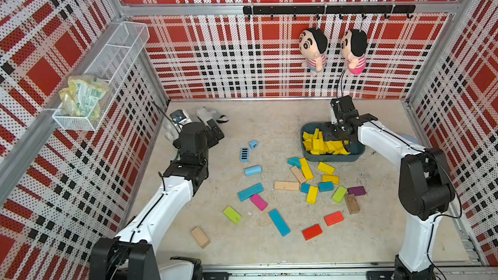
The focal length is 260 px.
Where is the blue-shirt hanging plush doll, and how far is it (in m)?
(313, 42), 0.924 m
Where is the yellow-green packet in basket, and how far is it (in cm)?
(82, 95), 63.7 cm
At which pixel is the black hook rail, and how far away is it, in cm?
(248, 11), 89.7 cm
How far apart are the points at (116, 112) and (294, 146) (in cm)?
67.2
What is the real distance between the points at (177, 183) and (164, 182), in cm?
2.8
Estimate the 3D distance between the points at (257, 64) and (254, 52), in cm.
6.4
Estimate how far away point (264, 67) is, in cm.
115.8
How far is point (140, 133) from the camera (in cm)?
106.7
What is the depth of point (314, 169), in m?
1.002
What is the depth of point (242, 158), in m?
1.018
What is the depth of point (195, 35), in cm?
101.7
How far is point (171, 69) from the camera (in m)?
1.143
